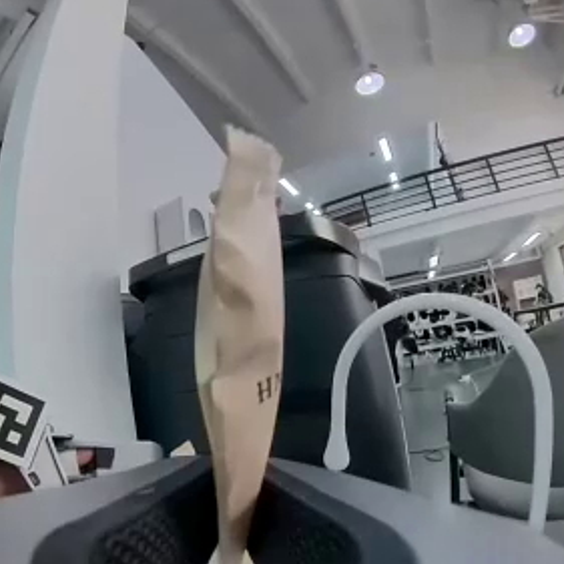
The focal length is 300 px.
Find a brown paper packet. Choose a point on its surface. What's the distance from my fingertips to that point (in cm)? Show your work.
Where the fingertips would meet: at (221, 446), depth ≈ 10.7 cm
Brown paper packet: at (243, 288), depth ≈ 7.8 cm
Forward = object depth - fingertip depth = 7.8 - 10.7 = -2.9 cm
Right of the fingertips ≈ 0.8 cm
Down from the fingertips ≈ -5.7 cm
Distance = √(forward² + right² + down²) = √((-2.9)² + 0.8² + (-5.7)²) = 6.4 cm
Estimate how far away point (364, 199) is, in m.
5.464
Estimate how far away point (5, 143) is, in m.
0.597
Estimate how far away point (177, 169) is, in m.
2.488
